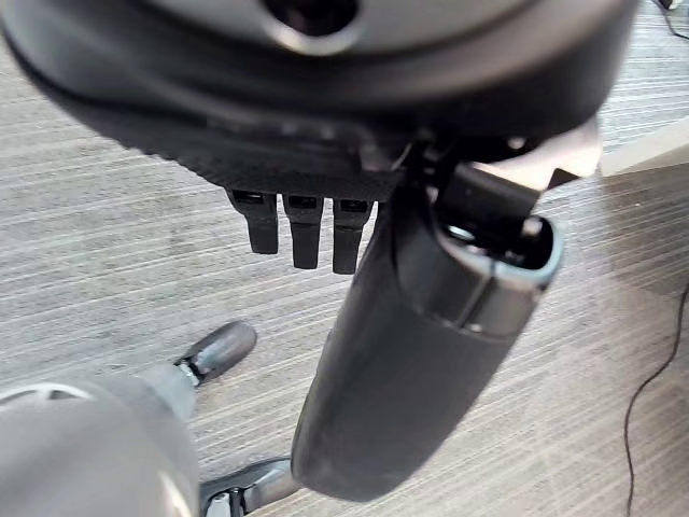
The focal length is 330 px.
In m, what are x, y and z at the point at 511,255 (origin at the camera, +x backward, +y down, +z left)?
(-0.064, -0.003, -0.030)

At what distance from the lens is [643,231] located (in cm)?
93.2

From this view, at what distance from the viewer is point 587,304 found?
2.779ft

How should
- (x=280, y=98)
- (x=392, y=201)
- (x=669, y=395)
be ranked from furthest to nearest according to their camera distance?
(x=669, y=395)
(x=392, y=201)
(x=280, y=98)

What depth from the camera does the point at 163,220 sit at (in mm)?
587

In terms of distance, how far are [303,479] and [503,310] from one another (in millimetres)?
76

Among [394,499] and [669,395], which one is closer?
[394,499]

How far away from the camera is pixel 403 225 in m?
0.06

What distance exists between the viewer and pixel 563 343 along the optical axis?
2.675 feet

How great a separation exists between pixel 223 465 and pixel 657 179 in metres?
1.35

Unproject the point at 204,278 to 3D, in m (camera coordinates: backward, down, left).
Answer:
(-0.596, 0.013, 0.285)

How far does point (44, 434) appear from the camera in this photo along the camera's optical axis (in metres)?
0.21

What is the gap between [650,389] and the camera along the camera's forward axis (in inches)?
34.27

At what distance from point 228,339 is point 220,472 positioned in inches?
9.48

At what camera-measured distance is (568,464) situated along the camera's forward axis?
0.78m

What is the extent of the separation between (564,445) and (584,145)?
3.157ft

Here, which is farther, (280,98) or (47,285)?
(47,285)

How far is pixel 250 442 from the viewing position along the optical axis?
60.0cm

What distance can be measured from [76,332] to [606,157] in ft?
4.20

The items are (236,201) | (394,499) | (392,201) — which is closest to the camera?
(392,201)

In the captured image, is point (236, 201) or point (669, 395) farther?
point (669, 395)

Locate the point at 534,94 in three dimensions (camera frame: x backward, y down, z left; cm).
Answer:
(-4.8, -2.6, -2.5)

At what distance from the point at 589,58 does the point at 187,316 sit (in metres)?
0.64
